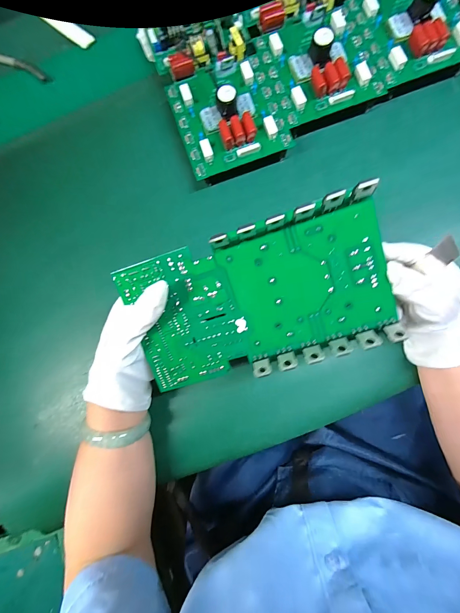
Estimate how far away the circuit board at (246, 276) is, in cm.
24.1
